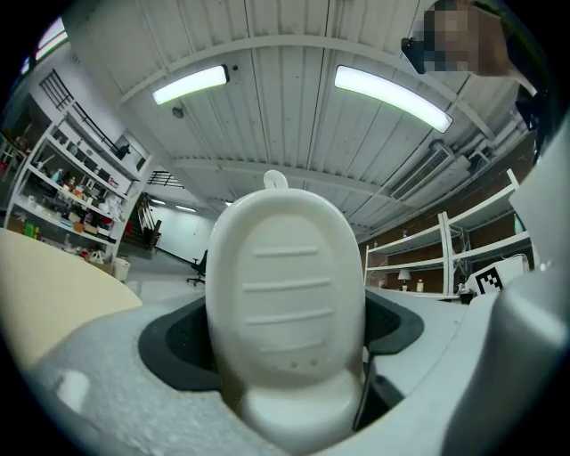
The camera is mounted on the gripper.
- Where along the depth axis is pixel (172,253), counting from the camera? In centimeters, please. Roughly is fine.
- 416 cm
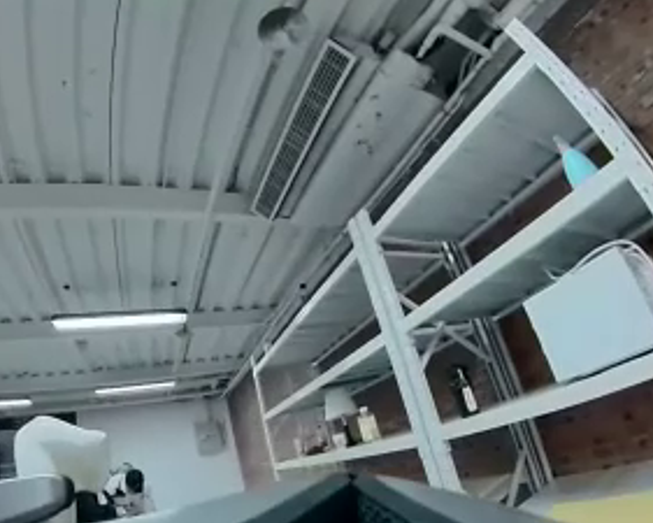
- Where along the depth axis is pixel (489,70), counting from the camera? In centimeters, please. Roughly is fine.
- 154 cm
